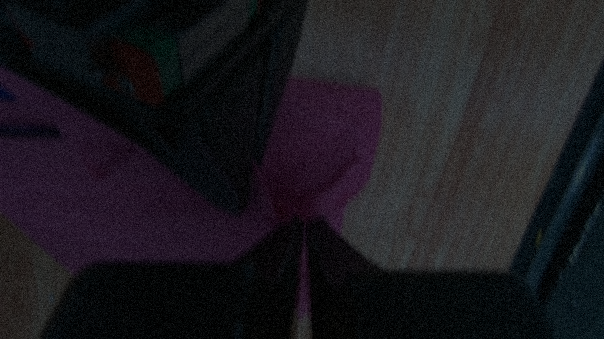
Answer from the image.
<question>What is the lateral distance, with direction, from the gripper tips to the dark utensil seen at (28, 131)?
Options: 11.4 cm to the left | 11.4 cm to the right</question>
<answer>11.4 cm to the left</answer>
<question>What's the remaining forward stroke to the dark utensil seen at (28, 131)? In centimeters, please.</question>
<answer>1.1 cm</answer>
